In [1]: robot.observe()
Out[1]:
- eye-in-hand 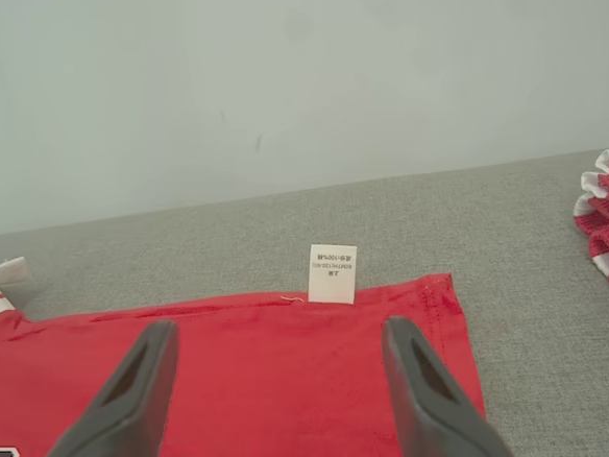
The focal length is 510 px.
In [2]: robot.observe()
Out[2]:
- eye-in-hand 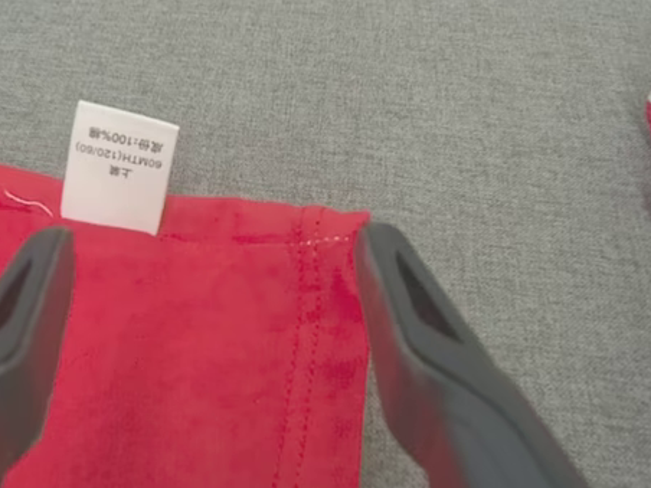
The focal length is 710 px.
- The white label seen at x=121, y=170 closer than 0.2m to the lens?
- yes
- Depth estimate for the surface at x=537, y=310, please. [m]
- approximately 0.192m
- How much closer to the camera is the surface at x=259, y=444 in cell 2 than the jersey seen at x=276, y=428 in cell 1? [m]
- 0.063m
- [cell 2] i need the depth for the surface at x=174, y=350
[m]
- approximately 0.169m
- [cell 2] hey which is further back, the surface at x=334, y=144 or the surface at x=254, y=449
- the surface at x=334, y=144
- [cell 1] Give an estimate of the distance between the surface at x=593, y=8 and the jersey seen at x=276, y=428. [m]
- approximately 0.519m
